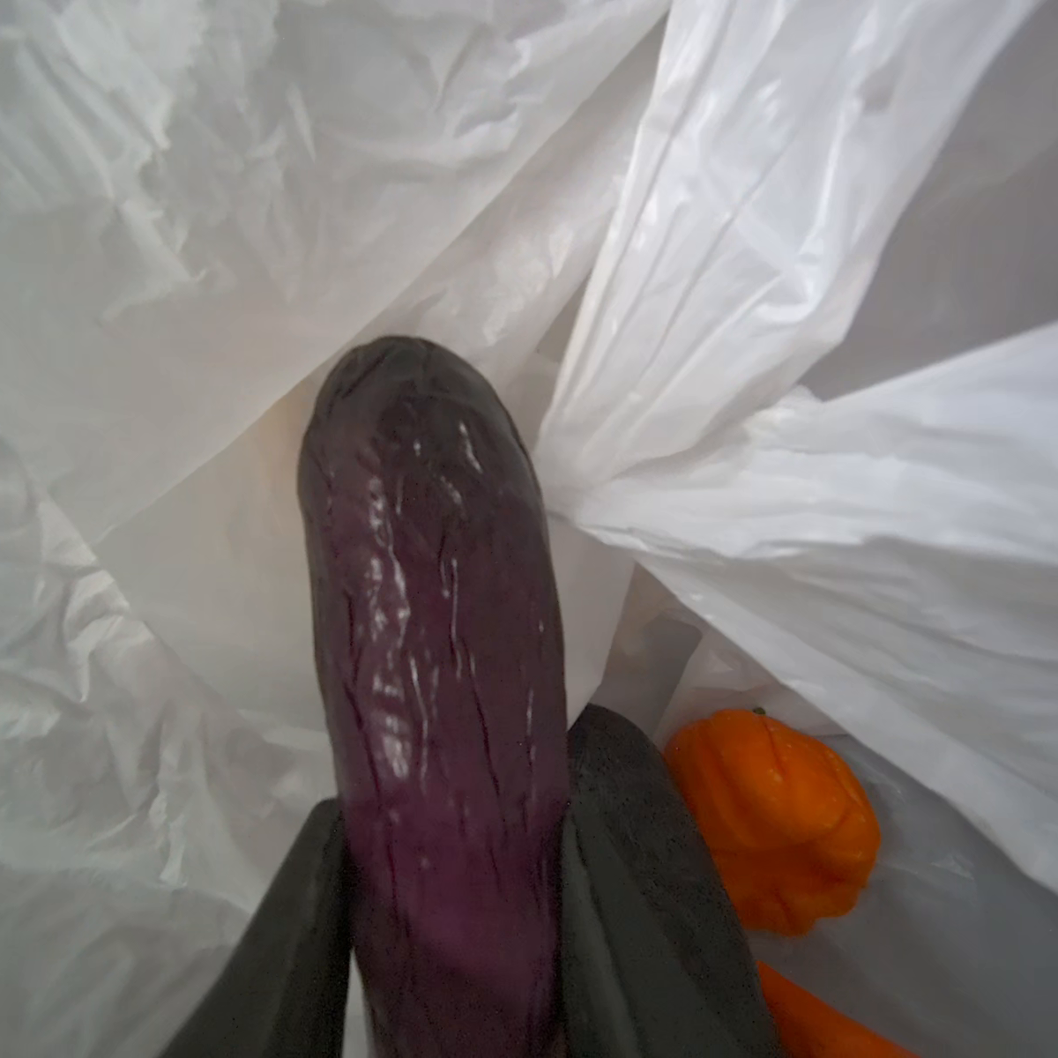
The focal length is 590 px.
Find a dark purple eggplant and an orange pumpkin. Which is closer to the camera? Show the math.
Dark purple eggplant: pixel (420, 490), depth: about 7.7 cm
Orange pumpkin: pixel (772, 795), depth: about 20.8 cm
Depths: 7.7 < 20.8
Closer: dark purple eggplant
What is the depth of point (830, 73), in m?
0.066
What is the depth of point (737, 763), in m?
0.215
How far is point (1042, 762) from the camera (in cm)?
8.0
